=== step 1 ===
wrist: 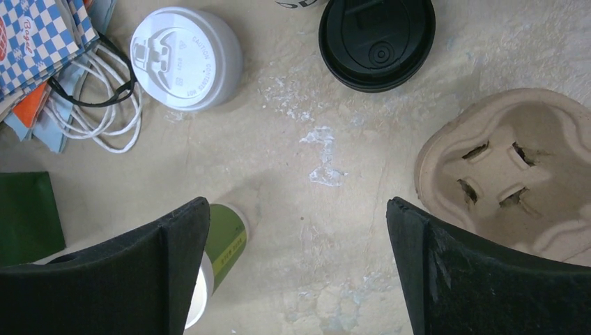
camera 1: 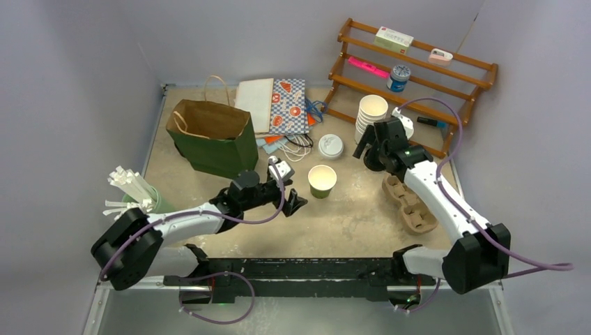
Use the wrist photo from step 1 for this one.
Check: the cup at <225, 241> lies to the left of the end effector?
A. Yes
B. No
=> A.
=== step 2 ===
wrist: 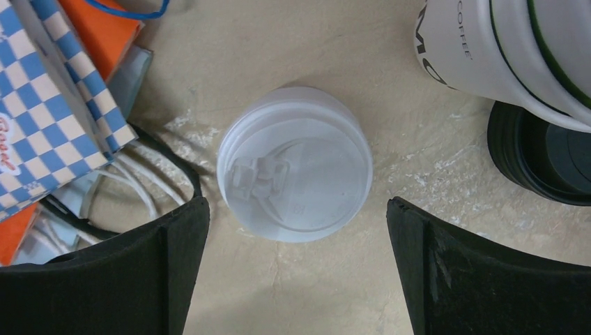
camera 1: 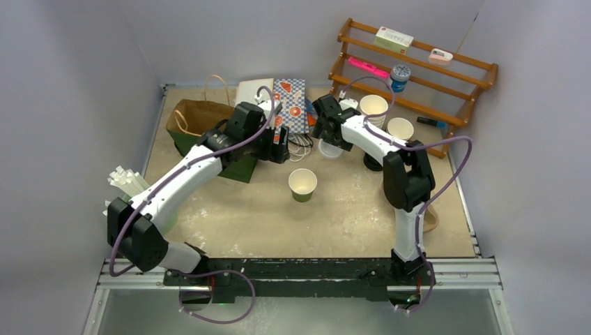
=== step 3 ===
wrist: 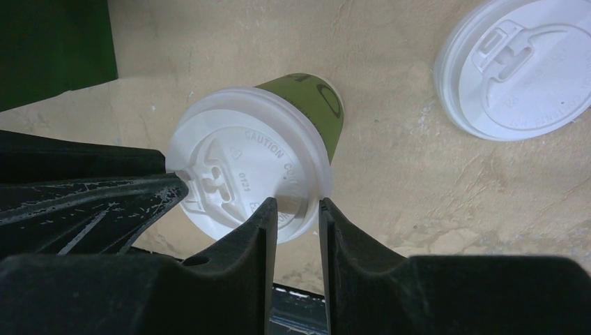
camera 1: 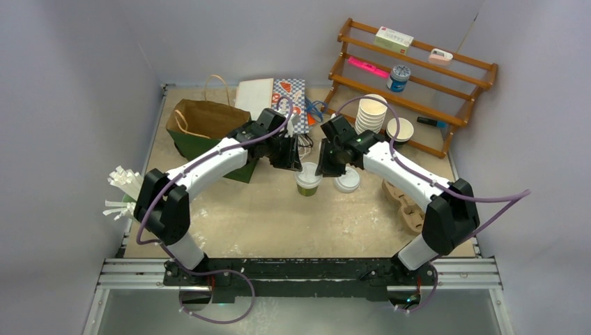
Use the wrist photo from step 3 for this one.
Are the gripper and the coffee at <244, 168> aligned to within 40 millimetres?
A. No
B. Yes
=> B.
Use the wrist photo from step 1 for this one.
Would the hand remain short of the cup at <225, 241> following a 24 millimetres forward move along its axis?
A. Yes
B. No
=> A.
